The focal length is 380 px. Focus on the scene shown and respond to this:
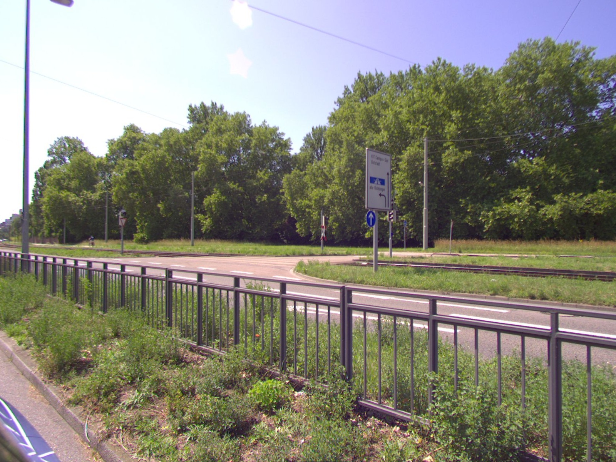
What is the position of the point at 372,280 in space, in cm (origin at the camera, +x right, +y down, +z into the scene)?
(214, 160, 1279)

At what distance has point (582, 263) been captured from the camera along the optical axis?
17.5 m

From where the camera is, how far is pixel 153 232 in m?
67.7

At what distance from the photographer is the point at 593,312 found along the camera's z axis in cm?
811

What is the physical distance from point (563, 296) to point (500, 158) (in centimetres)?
3846

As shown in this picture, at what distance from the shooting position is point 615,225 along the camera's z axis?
3763 centimetres

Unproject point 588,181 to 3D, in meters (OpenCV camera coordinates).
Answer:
(28.08, -4.85, 37.63)

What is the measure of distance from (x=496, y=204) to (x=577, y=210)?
7.01m

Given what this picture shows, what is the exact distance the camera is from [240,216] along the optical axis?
219 ft

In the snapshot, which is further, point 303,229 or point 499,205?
point 303,229

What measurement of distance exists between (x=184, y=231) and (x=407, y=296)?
62.1 m

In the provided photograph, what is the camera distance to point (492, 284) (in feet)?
34.8

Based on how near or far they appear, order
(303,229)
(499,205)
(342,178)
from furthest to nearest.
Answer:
1. (303,229)
2. (342,178)
3. (499,205)

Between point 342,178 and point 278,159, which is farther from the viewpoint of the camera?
point 278,159

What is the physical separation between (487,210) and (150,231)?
2124 inches

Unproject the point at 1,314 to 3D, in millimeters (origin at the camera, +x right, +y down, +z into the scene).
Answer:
(-4755, 1259, 6122)

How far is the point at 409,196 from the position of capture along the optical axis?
138 feet

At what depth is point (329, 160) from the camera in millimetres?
57600

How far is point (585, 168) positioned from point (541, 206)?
21.2 feet

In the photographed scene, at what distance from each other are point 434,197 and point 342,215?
39.8 feet

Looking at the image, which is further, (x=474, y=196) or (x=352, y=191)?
(x=352, y=191)

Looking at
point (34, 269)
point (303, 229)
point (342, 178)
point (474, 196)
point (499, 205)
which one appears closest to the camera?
point (34, 269)

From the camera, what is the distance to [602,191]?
1400 inches
